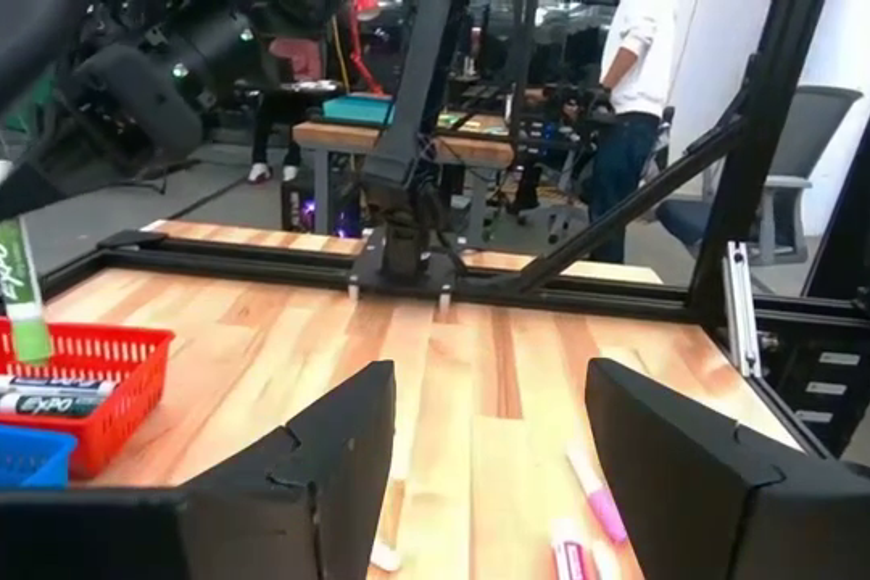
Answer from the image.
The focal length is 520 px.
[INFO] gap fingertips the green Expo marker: 34 cm
